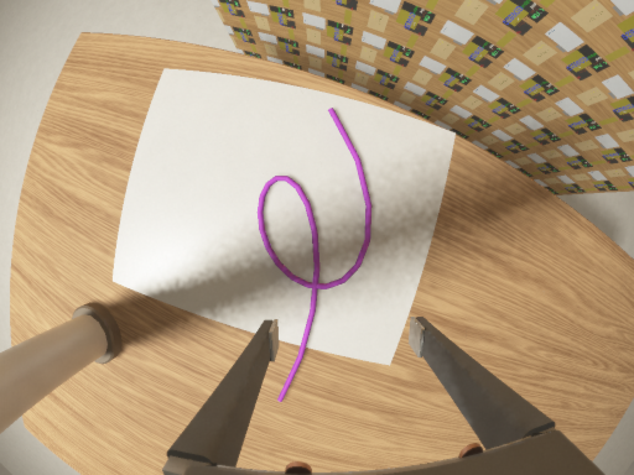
Query: Estimate the depth separation of point (383, 68) relative to point (552, 46).
Result: 15.4 inches
Query: hey which is further back, point (617, 163) or point (128, 286)
Result: point (617, 163)
Query: Need depth of point (232, 353) from the camera.
Result: 13.3 inches
Query: Estimate how far point (232, 353) lies from point (552, 46) in the physical scene.
Result: 28.4 inches
Query: Need depth of point (521, 192) from the camera.
Result: 12.5 inches
Query: What's the depth of point (623, 372) in this frame?
Result: 13.2 inches
Query: How far from point (383, 68) is point (623, 372)?
Result: 37.9 inches
